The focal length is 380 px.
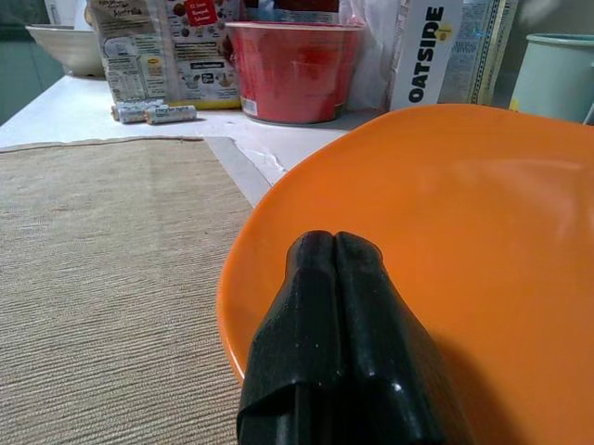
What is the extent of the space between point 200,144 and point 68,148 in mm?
95

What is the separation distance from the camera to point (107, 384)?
108 mm

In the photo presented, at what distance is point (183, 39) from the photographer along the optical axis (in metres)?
0.37

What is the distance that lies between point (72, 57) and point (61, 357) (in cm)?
56.0

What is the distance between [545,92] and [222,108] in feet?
0.98

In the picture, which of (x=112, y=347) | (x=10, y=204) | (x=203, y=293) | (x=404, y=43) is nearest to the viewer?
(x=112, y=347)

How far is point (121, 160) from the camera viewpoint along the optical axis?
260mm

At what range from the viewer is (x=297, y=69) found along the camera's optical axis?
0.33m

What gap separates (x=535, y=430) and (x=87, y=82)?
0.60 m

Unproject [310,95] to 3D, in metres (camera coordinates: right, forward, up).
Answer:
(0.008, 0.346, 0.117)

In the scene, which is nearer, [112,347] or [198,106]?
[112,347]

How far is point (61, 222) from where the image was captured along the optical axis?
0.603ft

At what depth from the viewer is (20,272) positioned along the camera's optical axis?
14.9 centimetres

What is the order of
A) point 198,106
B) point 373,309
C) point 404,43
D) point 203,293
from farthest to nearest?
1. point 198,106
2. point 404,43
3. point 203,293
4. point 373,309

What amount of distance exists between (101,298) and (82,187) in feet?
0.36

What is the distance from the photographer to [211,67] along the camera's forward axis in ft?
1.26

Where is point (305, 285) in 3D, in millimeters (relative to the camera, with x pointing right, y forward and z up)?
(1, 72, -12)

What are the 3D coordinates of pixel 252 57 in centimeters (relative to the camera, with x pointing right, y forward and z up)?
(-4.3, 33.4, 14.7)

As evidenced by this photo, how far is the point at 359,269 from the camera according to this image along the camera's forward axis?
0.255ft

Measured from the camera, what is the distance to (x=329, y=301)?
0.224ft

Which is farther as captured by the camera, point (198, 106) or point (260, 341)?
point (198, 106)

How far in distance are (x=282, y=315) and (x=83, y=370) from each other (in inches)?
3.19

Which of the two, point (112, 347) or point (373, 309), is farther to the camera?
point (112, 347)
